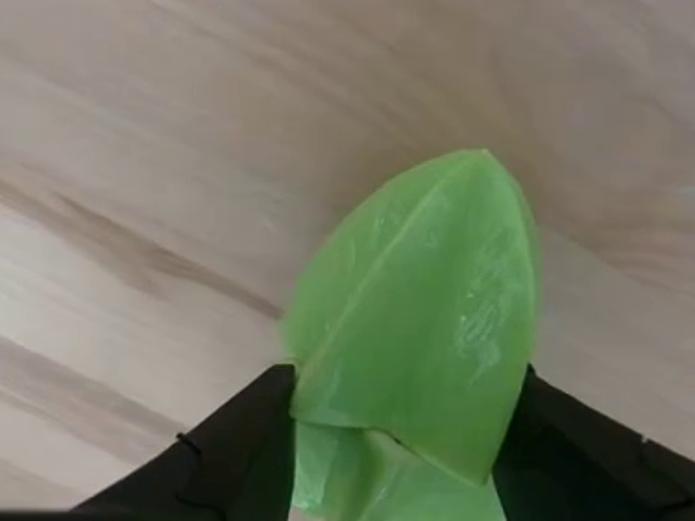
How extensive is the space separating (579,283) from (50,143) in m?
0.11

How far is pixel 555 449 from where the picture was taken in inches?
2.99

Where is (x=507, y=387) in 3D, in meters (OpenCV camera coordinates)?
(0.023, 0.018, 0.086)

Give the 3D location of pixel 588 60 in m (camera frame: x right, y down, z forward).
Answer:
(0.042, -0.035, 0.108)

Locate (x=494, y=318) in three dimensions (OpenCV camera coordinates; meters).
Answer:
(0.021, 0.008, 0.085)

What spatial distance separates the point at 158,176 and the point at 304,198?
1.20 inches

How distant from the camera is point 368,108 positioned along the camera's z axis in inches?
4.50

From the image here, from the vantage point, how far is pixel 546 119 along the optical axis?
113 millimetres

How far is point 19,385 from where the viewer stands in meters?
0.15

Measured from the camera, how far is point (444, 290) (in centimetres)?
8.6

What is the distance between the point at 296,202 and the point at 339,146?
1.5 centimetres

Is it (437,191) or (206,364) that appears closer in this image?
(437,191)

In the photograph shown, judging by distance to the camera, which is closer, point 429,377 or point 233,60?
point 429,377

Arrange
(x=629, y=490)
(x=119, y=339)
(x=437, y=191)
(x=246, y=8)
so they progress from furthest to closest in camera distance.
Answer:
(x=119, y=339)
(x=246, y=8)
(x=437, y=191)
(x=629, y=490)

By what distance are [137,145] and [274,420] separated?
69mm

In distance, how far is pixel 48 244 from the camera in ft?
0.43

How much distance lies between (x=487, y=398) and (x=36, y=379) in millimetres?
120

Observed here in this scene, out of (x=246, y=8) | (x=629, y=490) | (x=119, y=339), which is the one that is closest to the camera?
(x=629, y=490)

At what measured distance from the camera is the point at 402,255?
0.284ft

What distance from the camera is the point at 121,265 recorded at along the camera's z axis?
0.13 metres

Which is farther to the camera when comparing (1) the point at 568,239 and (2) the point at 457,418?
(1) the point at 568,239

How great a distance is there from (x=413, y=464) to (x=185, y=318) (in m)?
0.07

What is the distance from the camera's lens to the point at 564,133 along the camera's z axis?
11.4 cm
